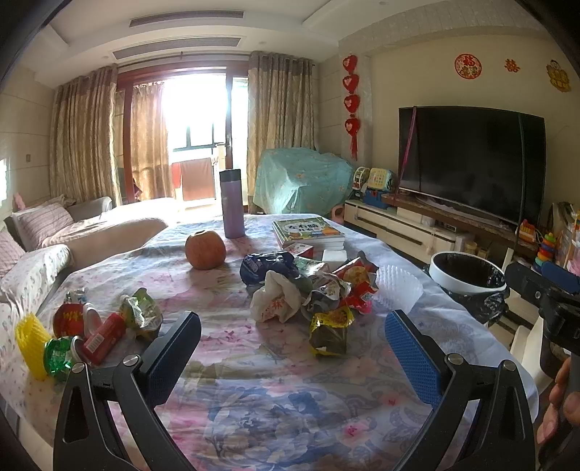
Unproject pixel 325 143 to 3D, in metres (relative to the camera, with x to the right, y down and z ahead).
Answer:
(0.468, -1.506, 2.933)

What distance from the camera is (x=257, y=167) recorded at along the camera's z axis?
109.69 inches

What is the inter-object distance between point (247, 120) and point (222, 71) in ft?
2.960

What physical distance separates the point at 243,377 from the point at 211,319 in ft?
0.436

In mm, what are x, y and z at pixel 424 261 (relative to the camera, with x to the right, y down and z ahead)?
(1002, 84, 1514)

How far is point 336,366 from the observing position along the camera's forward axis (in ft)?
0.827

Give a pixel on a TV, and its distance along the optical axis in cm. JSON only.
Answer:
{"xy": [471, 163], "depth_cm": 118.3}

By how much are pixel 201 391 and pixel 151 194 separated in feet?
13.161

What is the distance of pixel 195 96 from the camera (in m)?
2.855

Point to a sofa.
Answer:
[73,232]

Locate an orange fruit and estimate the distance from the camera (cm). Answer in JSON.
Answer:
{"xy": [205, 249], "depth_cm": 50.1}

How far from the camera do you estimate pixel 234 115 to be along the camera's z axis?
2.562 metres

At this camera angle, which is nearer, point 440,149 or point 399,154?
point 440,149

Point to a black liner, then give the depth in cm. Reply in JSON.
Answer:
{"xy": [467, 277], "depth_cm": 52.0}

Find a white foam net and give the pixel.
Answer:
(398, 287)

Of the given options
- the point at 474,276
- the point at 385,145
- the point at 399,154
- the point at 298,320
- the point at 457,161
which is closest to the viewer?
the point at 298,320

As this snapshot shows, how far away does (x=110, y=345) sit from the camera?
238 millimetres

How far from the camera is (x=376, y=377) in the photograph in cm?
22.8

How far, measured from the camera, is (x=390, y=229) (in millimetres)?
1794

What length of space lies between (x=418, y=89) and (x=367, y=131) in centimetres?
80.1

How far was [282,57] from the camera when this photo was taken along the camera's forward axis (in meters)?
2.277

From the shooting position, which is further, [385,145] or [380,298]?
[385,145]

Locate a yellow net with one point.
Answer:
[30,344]
